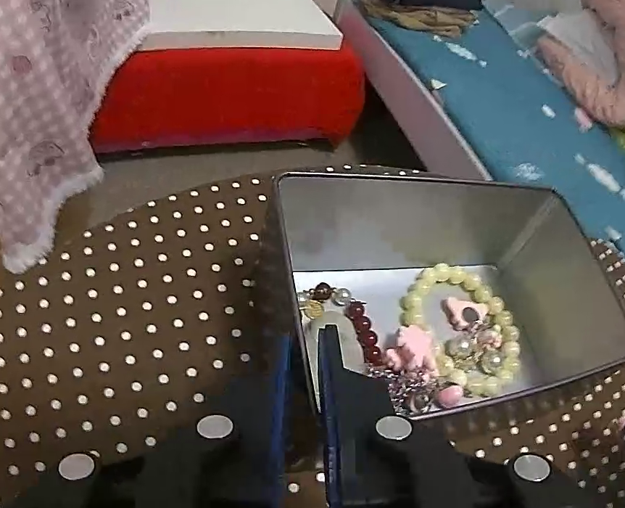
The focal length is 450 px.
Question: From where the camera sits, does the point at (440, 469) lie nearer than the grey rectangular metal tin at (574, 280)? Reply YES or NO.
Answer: YES.

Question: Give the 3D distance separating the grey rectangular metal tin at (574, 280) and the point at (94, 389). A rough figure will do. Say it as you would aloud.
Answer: Nine inches.

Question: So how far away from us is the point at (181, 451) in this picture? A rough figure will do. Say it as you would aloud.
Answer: Three inches.

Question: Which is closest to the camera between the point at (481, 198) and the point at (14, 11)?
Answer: The point at (481, 198).

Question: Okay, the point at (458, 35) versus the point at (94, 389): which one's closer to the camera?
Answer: The point at (94, 389).

